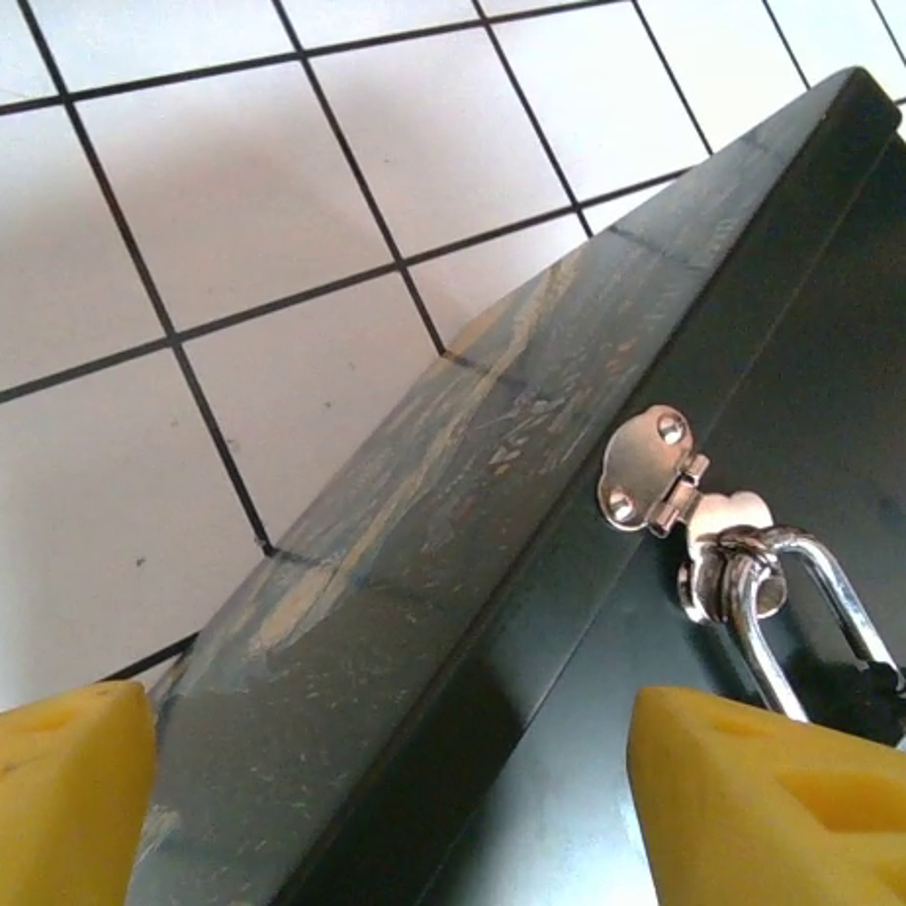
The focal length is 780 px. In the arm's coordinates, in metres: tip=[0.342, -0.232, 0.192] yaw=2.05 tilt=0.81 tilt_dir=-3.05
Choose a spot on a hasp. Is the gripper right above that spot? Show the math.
Hasp: pixel (648, 472)
Going straight down, the gripper lands at: (358, 716)
Error right in the image ~ 0.041 m
Error up in the image ~ 0.034 m
Image right, in the arm's axes = (cos(yaw), sin(yaw)) = (cos(2.05), sin(2.05)) = (-0.461, 0.887)
Image up, in the arm's axes = (-sin(yaw), cos(yaw)) = (-0.887, -0.461)
Move = error right * image right + error up * image up = 0.041 * (-0.461, 0.887) + 0.034 * (-0.887, -0.461) = (-0.049, 0.021) m
New position = tip + move = (0.342, -0.232) + (-0.049, 0.021) = (0.293, -0.211) m
Length of the move = sqrt((-0.049)**2 + 0.021**2) = 0.053 m
Lined up (within 0.02 m)? 0.053 >= 0.02, so no
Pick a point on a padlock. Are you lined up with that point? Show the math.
Padlock: pixel (795, 623)
Going straight down, the gripper lands at: (358, 716)
Error right in the image ~ 0.070 m
Error up in the image ~ 0.012 m
Image right, in the arm's axes = (cos(yaw), sin(yaw)) = (cos(2.05), sin(2.05)) = (-0.461, 0.887)
Image up, in the arm's axes = (-sin(yaw), cos(yaw)) = (-0.887, -0.461)
Move = error right * image right + error up * image up = 0.070 * (-0.461, 0.887) + 0.012 * (-0.887, -0.461) = (-0.043, 0.057) m
New position = tip + move = (0.342, -0.232) + (-0.043, 0.057) = (0.299, -0.175) m
Length of the move = sqrt((-0.043)**2 + 0.057**2) = 0.071 m
Lined up (within 0.02 m)? 0.071 >= 0.02, so no
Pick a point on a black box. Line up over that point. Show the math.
Black box: pixel (501, 476)
Going straight down, the gripper lands at: (358, 716)
Error right in the image ~ 0.032 m
Error up in the image ~ 0.038 m
Image right, in the arm's axes = (cos(yaw), sin(yaw)) = (cos(2.05), sin(2.05)) = (-0.461, 0.887)
Image up, in the arm's axes = (-sin(yaw), cos(yaw)) = (-0.887, -0.461)
Move = error right * image right + error up * image up = 0.032 * (-0.461, 0.887) + 0.038 * (-0.887, -0.461) = (-0.048, 0.011) m
New position = tip + move = (0.342, -0.232) + (-0.048, 0.011) = (0.294, -0.221) m
Length of the move = sqrt((-0.048)**2 + 0.011**2) = 0.049 m
Already lined up (within 0.02 m)? 0.049 >= 0.02, so no
